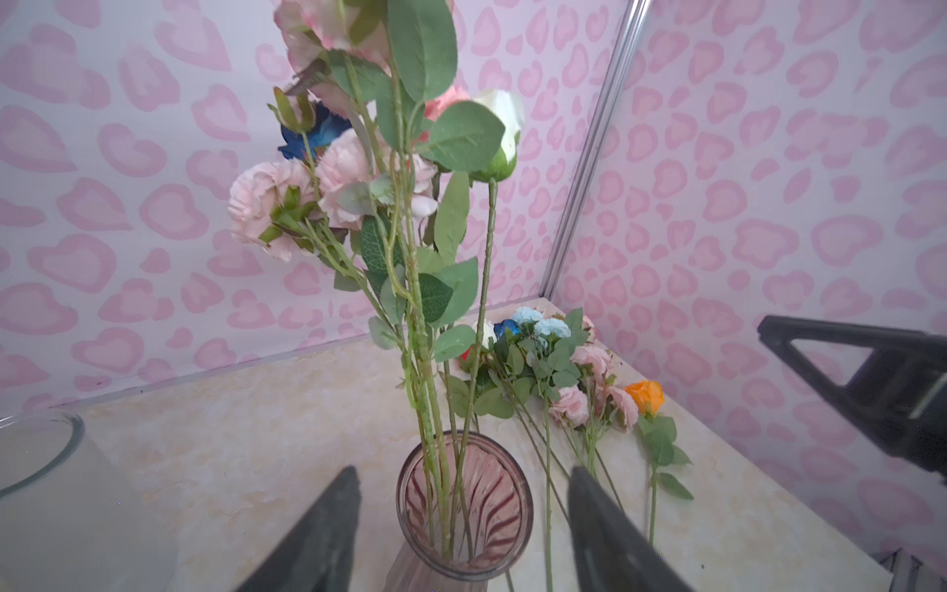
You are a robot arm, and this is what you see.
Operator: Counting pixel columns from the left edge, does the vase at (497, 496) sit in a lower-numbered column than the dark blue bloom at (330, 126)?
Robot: no
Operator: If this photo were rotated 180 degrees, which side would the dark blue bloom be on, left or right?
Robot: right
